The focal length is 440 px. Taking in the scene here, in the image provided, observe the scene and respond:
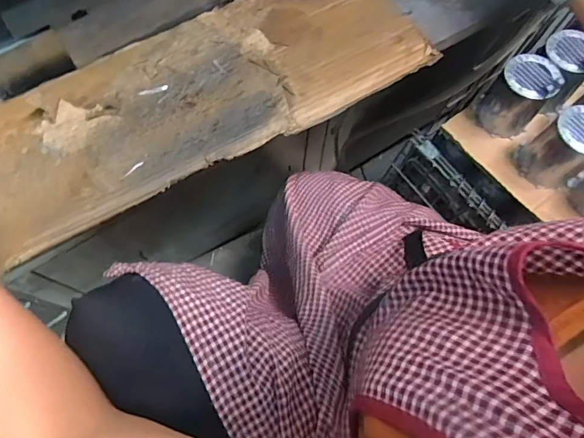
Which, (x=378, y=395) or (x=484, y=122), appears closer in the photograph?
(x=378, y=395)

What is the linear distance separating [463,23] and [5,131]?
567 millimetres

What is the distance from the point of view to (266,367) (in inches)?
15.93

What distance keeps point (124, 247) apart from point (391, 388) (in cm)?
77.2

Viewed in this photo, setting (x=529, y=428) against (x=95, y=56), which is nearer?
(x=529, y=428)

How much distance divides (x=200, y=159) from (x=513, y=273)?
33.7cm

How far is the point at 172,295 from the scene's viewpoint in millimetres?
402

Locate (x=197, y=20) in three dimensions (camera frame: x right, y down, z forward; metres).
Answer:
(-0.120, -0.252, 0.550)

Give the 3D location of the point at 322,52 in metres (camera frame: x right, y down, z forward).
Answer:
(0.037, -0.201, 0.531)

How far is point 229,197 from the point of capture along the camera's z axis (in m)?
1.04

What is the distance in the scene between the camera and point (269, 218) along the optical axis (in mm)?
761

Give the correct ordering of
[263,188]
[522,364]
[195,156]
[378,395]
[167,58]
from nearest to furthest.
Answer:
[522,364] → [378,395] → [195,156] → [167,58] → [263,188]

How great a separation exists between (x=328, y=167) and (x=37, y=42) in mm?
739

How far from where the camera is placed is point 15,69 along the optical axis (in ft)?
1.65

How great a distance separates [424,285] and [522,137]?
0.58 meters

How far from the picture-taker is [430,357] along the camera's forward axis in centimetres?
26.5

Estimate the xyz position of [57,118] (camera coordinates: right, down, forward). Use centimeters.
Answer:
(-27.5, -11.8, 50.1)

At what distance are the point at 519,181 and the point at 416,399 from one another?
62.6 cm

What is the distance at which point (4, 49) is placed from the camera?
0.48 m

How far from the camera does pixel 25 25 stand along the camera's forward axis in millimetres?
454

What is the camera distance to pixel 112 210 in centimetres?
46.3

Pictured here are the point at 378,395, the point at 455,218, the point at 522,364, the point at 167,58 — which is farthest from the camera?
the point at 455,218

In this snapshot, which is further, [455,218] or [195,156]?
[455,218]
